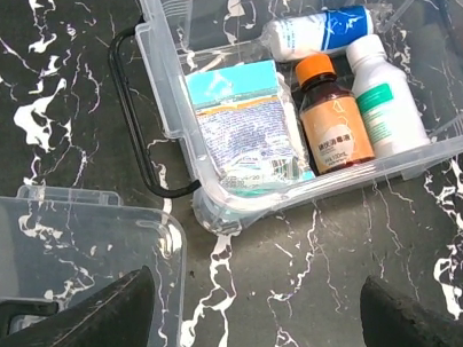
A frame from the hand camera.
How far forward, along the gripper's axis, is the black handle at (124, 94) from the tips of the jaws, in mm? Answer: 164
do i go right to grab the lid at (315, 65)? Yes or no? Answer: Yes
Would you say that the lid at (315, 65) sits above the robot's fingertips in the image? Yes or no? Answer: Yes
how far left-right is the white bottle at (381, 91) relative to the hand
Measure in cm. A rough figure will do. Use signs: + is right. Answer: 9
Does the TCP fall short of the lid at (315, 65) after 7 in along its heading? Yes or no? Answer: Yes
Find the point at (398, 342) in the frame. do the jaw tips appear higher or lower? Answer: Higher
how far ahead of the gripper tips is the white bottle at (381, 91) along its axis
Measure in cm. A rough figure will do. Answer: 22
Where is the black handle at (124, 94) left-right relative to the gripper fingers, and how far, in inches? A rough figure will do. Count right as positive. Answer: -3
